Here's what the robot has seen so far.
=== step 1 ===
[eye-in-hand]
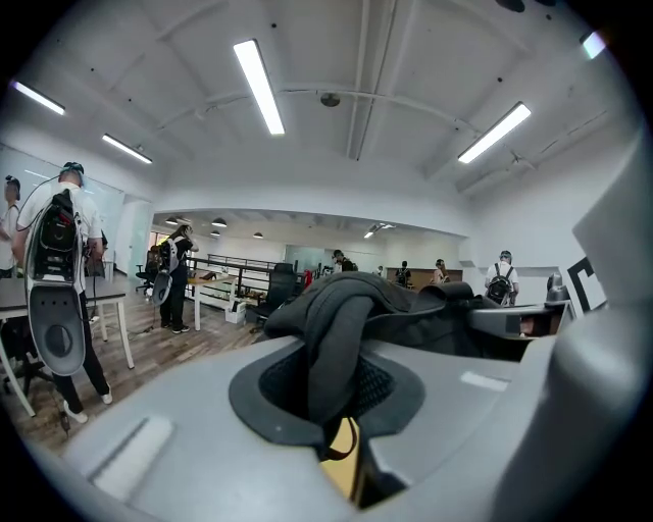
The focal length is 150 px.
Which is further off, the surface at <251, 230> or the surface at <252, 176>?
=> In terms of distance to the camera, between the surface at <251, 230> and the surface at <252, 176> the larger belongs to the surface at <251, 230>.
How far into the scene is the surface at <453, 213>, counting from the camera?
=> The image puts the surface at <453, 213> at a depth of 2.74 metres.
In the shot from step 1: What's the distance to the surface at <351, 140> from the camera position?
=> The camera sees the surface at <351, 140> at a depth of 2.40 metres.
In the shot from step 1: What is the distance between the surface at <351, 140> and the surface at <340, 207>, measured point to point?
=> Taking depth into account, the surface at <351, 140> and the surface at <340, 207> are 1.30 metres apart.
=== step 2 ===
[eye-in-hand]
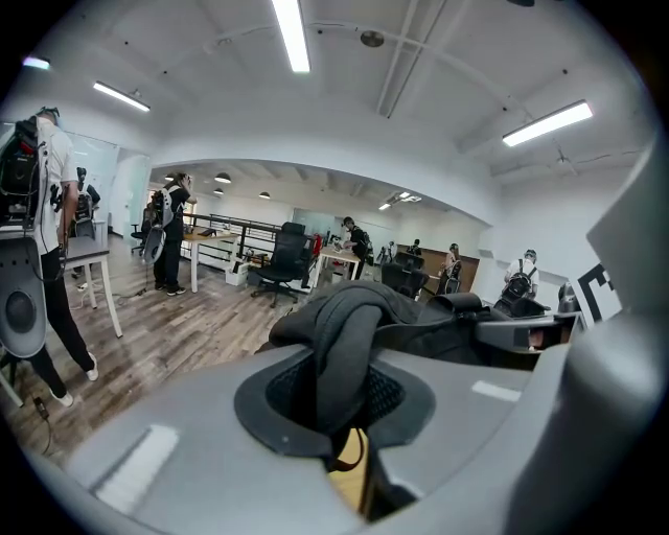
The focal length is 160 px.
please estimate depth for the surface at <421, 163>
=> The distance from the camera to the surface at <421, 163> is 2.28 metres.
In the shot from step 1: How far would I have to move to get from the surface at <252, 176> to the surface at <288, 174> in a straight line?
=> A string stretched from the surface at <252, 176> to the surface at <288, 174> would measure 0.80 metres.
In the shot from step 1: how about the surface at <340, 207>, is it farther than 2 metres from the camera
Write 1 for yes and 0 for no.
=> 1
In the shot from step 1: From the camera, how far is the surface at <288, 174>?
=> In camera coordinates, the surface at <288, 174> has a depth of 2.89 metres.
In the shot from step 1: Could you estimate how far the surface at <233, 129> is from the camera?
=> Looking through the camera, the surface at <233, 129> is about 2.38 metres away.
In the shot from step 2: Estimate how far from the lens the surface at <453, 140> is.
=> The camera is separated from the surface at <453, 140> by 2.13 metres.
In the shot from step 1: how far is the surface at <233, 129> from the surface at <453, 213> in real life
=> distance from the surface at <453, 213> to the surface at <233, 129> is roughly 5.08 metres
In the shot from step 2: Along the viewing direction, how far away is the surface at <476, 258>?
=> The surface at <476, 258> has a depth from the camera of 3.07 metres.
